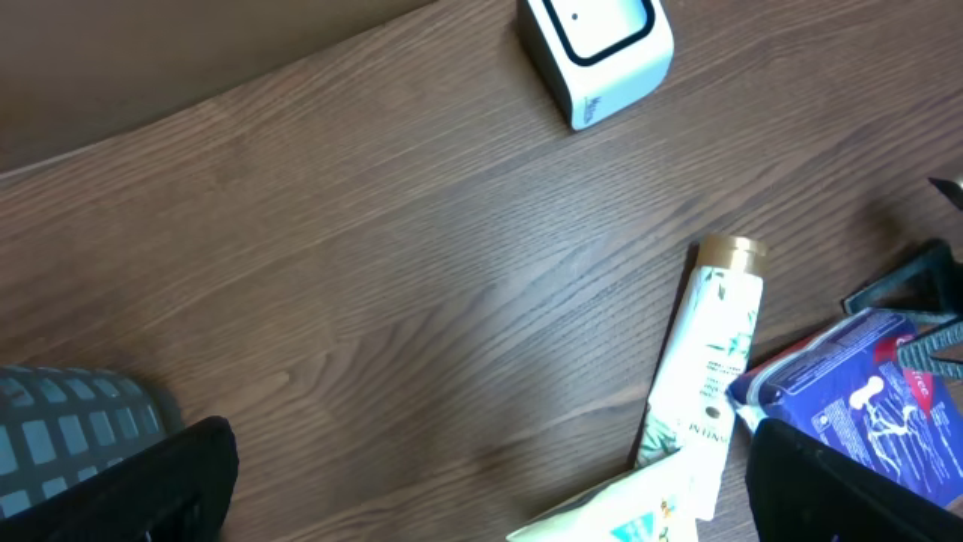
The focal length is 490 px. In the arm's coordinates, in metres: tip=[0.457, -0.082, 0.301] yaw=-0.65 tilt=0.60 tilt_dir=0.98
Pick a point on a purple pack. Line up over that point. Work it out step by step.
Purple pack: at (874, 407)
Going straight down, the gripper lands at: (495, 366)
Offset right in the image ~ 0.244 m
Offset up in the image ~ -0.020 m
Image right, in the arm's axes = (cos(yaw), sin(yaw)) = (cos(-0.65), sin(-0.65)) = (0.796, -0.605)
Image up, in the arm's axes = (-sin(yaw), cos(yaw)) = (0.605, 0.796)
Move = offset right * image right + offset up * image up = 0.244 * (0.796, -0.605) + (-0.020) * (0.605, 0.796) = (0.182, -0.164) m
Goal = tip + move = (0.457, -0.082) + (0.182, -0.164) = (0.639, -0.246) m
Distance to move = sqrt(0.182**2 + (-0.164)**2) = 0.245 m
Lined up before the move (within 0.02 m)? 0.245 >= 0.02, so no
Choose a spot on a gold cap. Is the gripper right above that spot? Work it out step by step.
Gold cap: at (727, 253)
Going straight down, the gripper lands at: (495, 366)
Offset right in the image ~ 0.168 m
Offset up in the image ~ 0.084 m
Image right, in the arm's axes = (cos(yaw), sin(yaw)) = (cos(-0.65), sin(-0.65)) = (0.796, -0.605)
Image up, in the arm's axes = (-sin(yaw), cos(yaw)) = (0.605, 0.796)
Move = offset right * image right + offset up * image up = 0.168 * (0.796, -0.605) + 0.084 * (0.605, 0.796) = (0.185, -0.035) m
Goal = tip + move = (0.457, -0.082) + (0.185, -0.035) = (0.642, -0.117) m
Distance to move = sqrt(0.185**2 + (-0.035)**2) = 0.188 m
Lined up (within 0.02 m)? 0.188 >= 0.02, so no
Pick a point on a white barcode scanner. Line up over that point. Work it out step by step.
White barcode scanner: at (596, 42)
Going straight down, the gripper lands at: (495, 366)
Offset right in the image ~ 0.074 m
Offset up in the image ~ 0.237 m
Image right, in the arm's axes = (cos(yaw), sin(yaw)) = (cos(-0.65), sin(-0.65)) = (0.796, -0.605)
Image up, in the arm's axes = (-sin(yaw), cos(yaw)) = (0.605, 0.796)
Move = offset right * image right + offset up * image up = 0.074 * (0.796, -0.605) + 0.237 * (0.605, 0.796) = (0.202, 0.144) m
Goal = tip + move = (0.457, -0.082) + (0.202, 0.144) = (0.659, 0.062) m
Distance to move = sqrt(0.202**2 + 0.144**2) = 0.248 m
Lined up before the move (within 0.02 m)? 0.248 >= 0.02, so no
